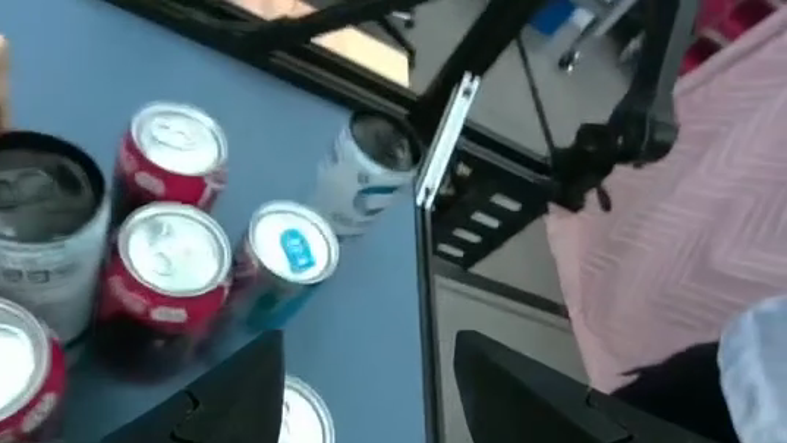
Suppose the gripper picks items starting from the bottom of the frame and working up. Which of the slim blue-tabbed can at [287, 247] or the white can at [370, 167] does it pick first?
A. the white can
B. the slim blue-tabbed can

B

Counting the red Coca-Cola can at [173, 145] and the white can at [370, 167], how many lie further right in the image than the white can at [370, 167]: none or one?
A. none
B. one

A

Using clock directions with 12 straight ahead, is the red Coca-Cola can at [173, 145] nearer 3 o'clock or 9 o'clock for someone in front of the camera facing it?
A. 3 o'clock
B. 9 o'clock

A

